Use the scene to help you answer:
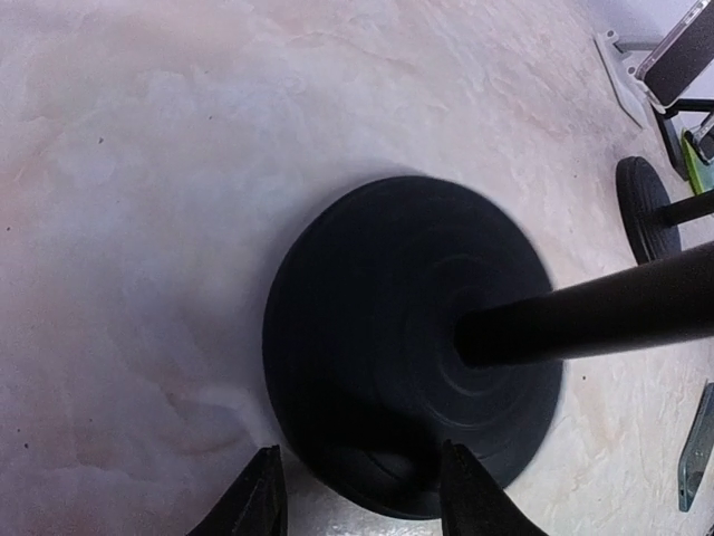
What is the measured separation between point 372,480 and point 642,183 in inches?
11.64

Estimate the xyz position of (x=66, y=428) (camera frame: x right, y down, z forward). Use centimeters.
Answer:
(-7.4, 4.1, 7.5)

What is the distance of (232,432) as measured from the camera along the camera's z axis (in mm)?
96

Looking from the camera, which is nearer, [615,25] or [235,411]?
[235,411]

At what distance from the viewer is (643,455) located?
20.3 cm

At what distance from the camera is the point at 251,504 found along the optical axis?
0.223 feet

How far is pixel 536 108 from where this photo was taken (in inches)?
8.24

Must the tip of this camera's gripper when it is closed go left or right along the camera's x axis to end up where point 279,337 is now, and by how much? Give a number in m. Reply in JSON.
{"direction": "left", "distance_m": 0.022}

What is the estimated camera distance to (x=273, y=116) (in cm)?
12.3

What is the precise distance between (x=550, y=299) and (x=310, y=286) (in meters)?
0.061

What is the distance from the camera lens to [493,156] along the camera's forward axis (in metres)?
0.174

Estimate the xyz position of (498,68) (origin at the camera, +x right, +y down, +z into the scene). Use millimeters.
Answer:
(81, -116, 199)

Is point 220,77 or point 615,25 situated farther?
point 615,25

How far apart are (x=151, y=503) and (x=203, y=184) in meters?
0.090

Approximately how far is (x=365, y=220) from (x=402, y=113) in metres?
0.062

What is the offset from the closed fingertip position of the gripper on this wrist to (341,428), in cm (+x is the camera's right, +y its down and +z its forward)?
(-0.6, -0.9, 0.4)

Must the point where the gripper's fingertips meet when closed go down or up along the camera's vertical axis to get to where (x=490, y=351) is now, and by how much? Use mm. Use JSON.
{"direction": "up", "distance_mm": 28}

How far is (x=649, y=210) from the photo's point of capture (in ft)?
0.806

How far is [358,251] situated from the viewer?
0.366 ft

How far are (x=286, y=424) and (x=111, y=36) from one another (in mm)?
137

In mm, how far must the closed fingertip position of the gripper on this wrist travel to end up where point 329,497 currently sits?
22

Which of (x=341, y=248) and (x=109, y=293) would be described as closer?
(x=109, y=293)

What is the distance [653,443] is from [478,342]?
238 mm

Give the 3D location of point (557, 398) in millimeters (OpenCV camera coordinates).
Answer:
(80, 52, 139)

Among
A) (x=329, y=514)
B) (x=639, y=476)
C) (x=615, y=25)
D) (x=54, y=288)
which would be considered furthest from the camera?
(x=615, y=25)

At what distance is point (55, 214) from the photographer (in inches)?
3.33

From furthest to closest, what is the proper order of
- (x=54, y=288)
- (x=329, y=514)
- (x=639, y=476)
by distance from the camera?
(x=639, y=476), (x=329, y=514), (x=54, y=288)
